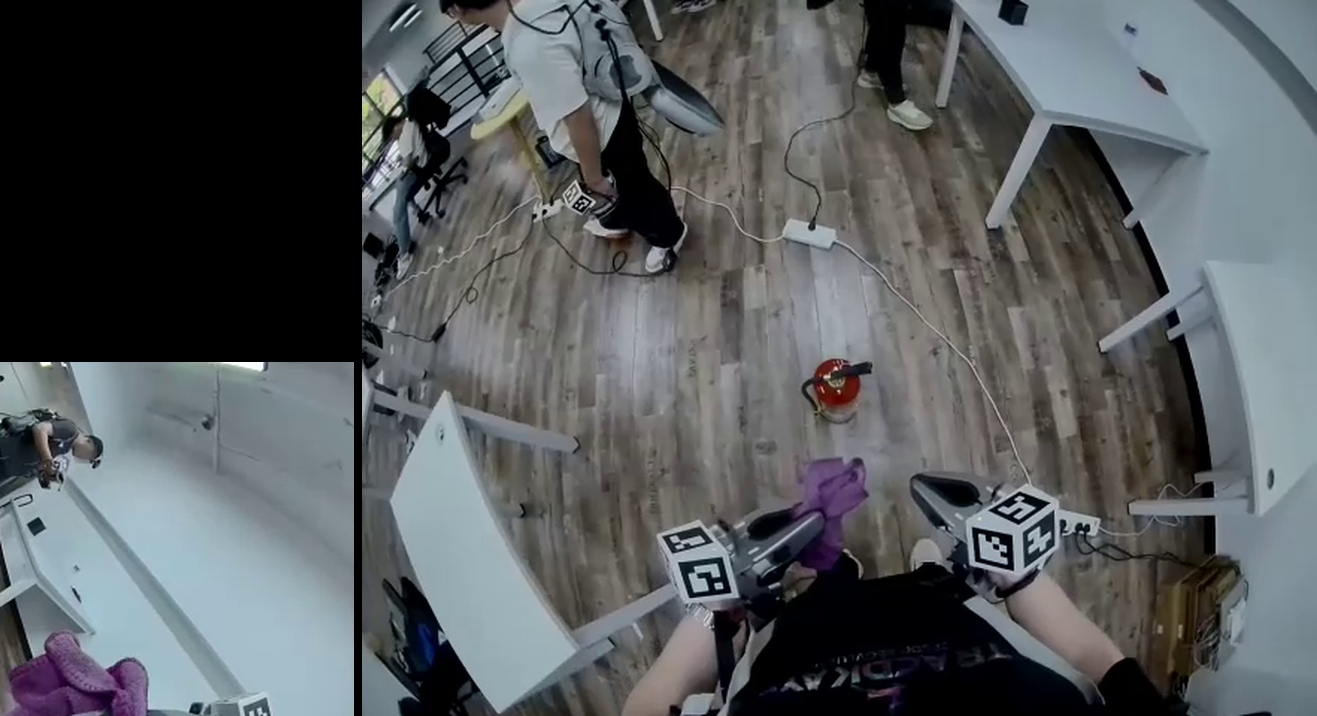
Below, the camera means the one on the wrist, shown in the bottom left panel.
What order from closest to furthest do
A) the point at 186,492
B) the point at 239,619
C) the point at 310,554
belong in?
the point at 239,619 → the point at 310,554 → the point at 186,492

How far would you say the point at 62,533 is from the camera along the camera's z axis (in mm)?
2749

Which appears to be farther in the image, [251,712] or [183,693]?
[183,693]

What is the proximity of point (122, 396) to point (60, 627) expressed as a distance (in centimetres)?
348.8

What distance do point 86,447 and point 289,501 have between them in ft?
6.633

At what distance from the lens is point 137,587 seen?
6.993ft

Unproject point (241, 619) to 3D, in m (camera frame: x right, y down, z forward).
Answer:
(0.513, 0.606, 1.752)

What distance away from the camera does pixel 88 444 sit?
174.9 centimetres

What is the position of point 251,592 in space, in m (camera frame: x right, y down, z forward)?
(0.629, 0.420, 1.916)

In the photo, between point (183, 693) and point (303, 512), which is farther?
point (303, 512)

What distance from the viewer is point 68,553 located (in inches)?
98.33

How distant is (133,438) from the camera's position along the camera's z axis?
4019mm

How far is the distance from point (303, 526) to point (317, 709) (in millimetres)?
1726

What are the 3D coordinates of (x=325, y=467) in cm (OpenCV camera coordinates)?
(136.8, -69.8, 209.5)

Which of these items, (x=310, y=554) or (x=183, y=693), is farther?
(x=310, y=554)

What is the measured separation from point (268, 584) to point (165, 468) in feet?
6.805

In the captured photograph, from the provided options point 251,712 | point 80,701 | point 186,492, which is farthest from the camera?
point 186,492

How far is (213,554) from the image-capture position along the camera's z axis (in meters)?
2.198

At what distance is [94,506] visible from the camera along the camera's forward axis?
285.7cm

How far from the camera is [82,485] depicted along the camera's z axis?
321.3cm

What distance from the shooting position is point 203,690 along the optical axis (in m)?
1.469

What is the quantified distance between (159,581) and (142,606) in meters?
0.268

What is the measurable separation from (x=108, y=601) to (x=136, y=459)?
231.4 centimetres
